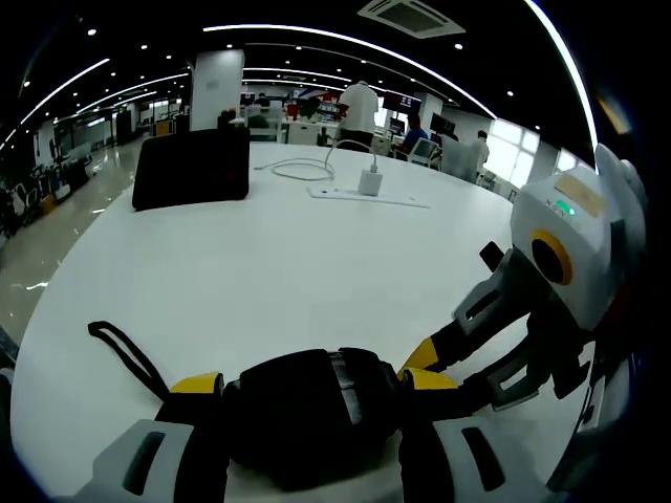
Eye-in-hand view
[request] How far away does the spot at pixel (210, 231) sit from the point where this was shot? Give it in inches. Tell me briefly.
[reply] Depth: 10.9 inches.
[request] depth of the spot at pixel (209, 227)
Give it in inches. Tell me briefly.
[reply] Around 11.1 inches.
[request] Is the spot at pixel (346, 407) nearer than 2 inches to the camera or not?
[reply] no
[request] How much deeper does the spot at pixel (425, 212) sit in the image than the spot at pixel (363, 340)? Give it in inches. Tell me briefly.
[reply] Approximately 10.9 inches.
[request] Measure how far the spot at pixel (363, 340) and the spot at pixel (210, 231) are from each other. Give it in inches. Tell me briefly.
[reply] ~9.4 inches
